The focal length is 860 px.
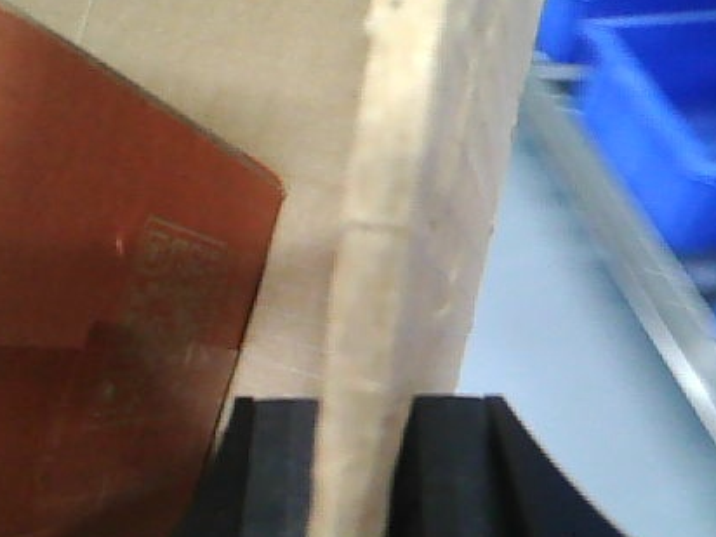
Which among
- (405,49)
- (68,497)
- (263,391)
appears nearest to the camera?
(405,49)

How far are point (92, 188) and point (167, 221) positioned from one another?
3.2cm

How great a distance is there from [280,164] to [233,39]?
0.164ft

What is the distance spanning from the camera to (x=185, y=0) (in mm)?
291

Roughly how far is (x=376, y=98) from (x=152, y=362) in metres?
0.117

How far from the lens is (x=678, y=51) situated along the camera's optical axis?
116.4 cm

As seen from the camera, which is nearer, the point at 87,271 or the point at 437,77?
the point at 437,77

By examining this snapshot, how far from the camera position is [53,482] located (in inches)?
6.35

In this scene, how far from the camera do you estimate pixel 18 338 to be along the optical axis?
5.49 inches

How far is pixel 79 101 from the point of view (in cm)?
14.5

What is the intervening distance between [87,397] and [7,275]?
0.040 metres

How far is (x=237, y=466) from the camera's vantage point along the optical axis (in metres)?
0.097

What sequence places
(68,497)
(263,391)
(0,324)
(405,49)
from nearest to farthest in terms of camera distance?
(405,49), (0,324), (68,497), (263,391)

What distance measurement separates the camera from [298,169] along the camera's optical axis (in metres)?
0.272

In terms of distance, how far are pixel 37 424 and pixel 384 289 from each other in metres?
0.094

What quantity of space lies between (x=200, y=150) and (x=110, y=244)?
3.4 centimetres

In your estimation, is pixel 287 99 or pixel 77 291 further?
pixel 287 99

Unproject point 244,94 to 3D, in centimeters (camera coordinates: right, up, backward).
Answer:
(-3.7, 5.7, -28.1)

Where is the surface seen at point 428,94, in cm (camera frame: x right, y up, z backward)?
(0.7, 1.6, -7.8)

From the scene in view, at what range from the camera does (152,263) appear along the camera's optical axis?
0.590 ft

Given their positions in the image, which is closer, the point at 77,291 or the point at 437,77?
the point at 437,77

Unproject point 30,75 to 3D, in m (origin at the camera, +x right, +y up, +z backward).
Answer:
(-0.051, 0.030, -0.134)

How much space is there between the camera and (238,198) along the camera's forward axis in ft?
0.711
